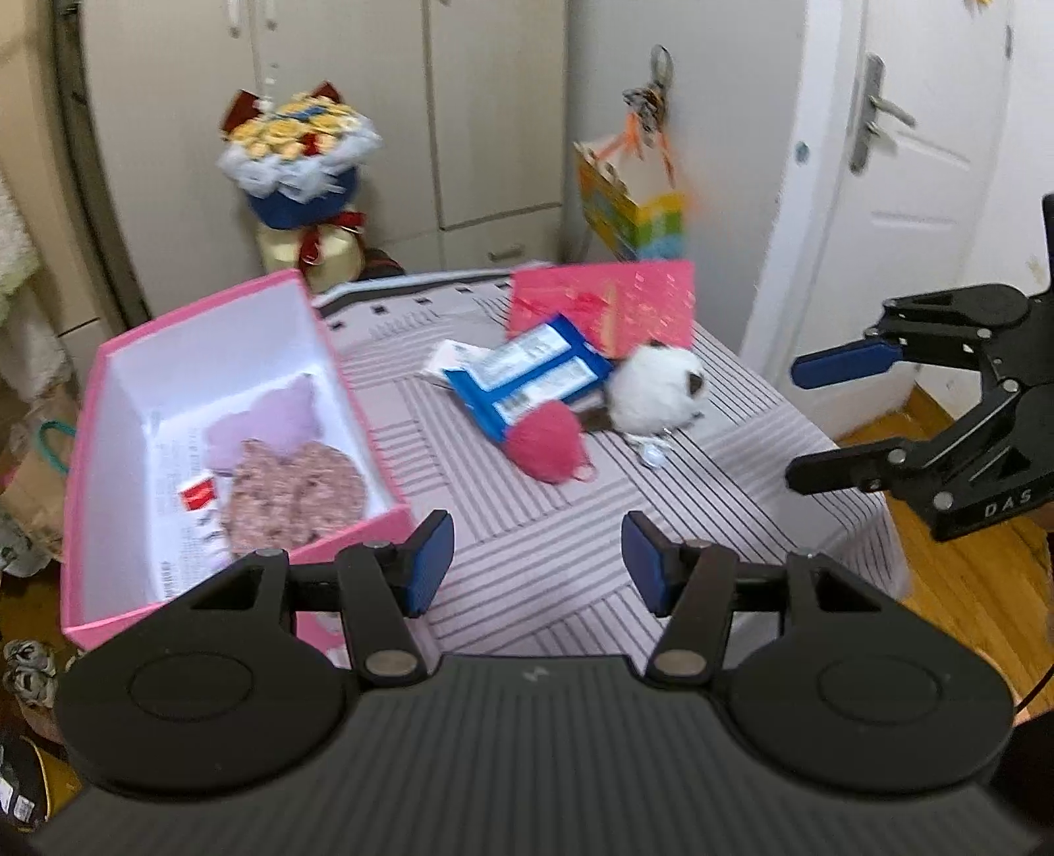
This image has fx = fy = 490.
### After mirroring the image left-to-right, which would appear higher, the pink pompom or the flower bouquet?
the flower bouquet

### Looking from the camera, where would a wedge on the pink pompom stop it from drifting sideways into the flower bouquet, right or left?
left

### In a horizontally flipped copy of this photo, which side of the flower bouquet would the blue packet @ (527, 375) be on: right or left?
left

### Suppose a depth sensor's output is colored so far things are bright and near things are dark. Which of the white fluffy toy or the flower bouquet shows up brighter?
the flower bouquet

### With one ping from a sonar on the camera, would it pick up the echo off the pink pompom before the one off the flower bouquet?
yes

